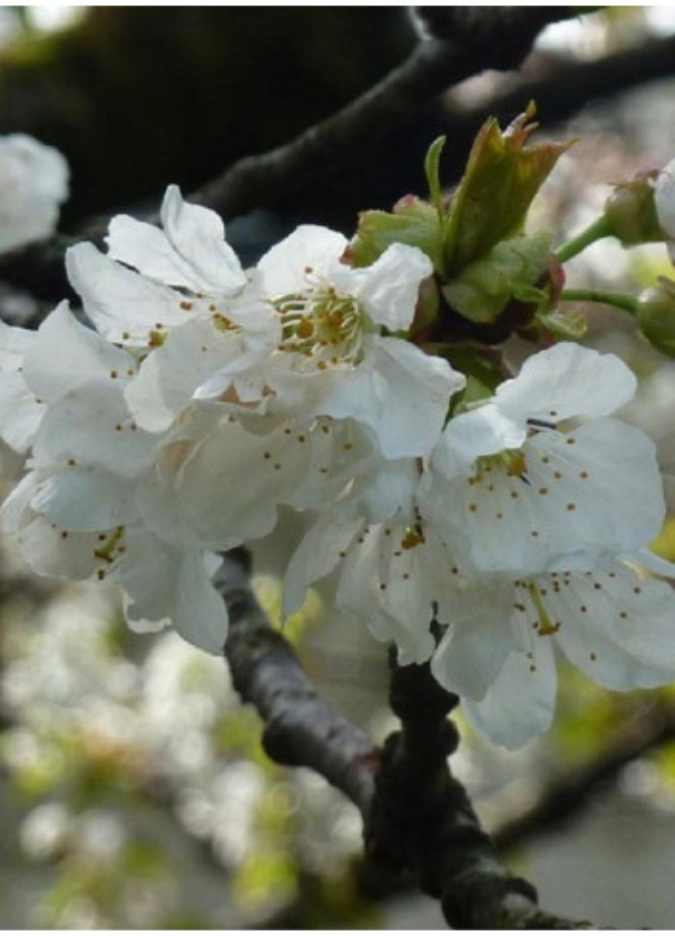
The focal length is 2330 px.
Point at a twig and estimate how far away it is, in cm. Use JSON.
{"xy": [383, 104], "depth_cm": 41.5}
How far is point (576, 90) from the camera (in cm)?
56.5
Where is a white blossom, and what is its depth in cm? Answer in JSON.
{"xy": [545, 468], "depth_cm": 28.9}
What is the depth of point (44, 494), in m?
0.287
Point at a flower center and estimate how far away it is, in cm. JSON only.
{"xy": [322, 326], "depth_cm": 27.8}
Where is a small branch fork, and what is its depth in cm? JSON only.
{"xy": [373, 776], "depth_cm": 35.7}
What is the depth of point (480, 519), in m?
0.275
